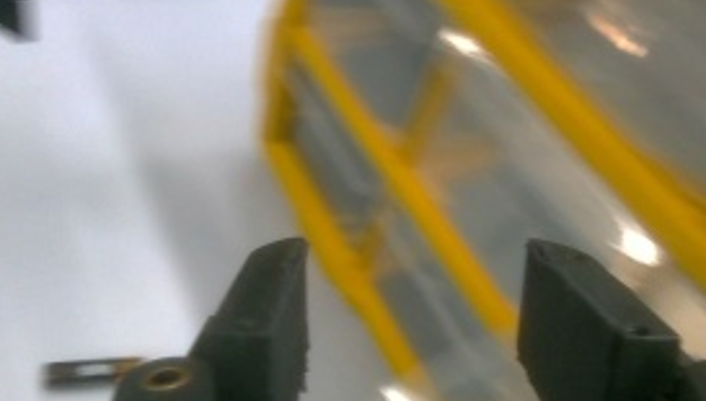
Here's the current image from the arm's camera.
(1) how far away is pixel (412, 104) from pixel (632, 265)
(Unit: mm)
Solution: 132 millimetres.
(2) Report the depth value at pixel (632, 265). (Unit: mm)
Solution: 179 millimetres.
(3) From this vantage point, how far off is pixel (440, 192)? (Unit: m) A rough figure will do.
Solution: 0.27 metres.
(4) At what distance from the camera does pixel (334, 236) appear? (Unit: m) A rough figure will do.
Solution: 0.37 metres.
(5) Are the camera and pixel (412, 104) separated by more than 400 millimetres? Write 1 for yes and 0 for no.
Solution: 0
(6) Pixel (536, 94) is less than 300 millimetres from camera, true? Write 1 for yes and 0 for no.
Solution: 1
